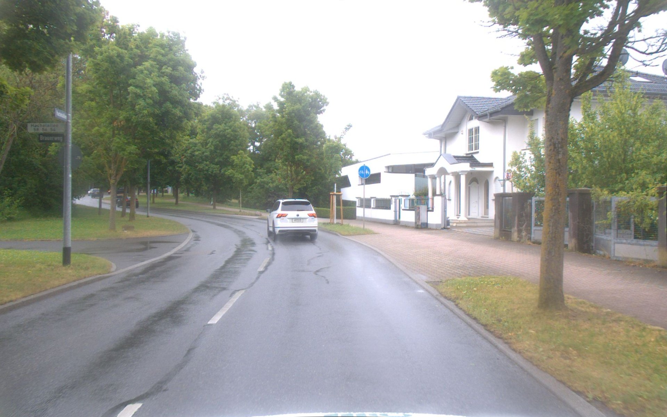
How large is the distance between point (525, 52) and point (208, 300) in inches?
241

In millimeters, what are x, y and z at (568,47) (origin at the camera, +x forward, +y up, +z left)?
(6912, 1854, -2824)

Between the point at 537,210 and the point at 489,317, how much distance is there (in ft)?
41.5

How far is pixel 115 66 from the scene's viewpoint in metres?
23.5

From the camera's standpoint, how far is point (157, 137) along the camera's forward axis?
25.6 metres

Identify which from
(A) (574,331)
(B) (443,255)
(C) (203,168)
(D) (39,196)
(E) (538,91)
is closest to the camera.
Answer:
(A) (574,331)

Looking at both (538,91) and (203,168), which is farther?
(203,168)

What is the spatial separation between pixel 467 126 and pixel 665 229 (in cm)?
2577

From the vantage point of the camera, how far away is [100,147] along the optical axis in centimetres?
2760

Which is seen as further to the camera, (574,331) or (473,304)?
(473,304)

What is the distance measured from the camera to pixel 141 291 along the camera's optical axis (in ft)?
32.0

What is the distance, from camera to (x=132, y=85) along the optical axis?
22701 mm

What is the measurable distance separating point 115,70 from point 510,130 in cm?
2059

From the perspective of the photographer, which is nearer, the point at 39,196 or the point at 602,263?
the point at 602,263

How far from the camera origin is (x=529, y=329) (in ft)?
20.9

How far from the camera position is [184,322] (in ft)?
23.7

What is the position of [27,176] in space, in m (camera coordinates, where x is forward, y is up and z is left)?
(31.94, 1.56, 17.73)

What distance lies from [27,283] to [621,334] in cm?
934

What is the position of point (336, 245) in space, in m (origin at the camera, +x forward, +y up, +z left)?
(19.35, -1.32, 0.07)

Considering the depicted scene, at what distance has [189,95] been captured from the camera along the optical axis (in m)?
26.5

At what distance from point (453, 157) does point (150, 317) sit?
29.1 m

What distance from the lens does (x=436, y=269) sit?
12491 mm

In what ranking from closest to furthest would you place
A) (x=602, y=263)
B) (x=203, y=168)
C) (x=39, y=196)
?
(x=602, y=263) < (x=39, y=196) < (x=203, y=168)
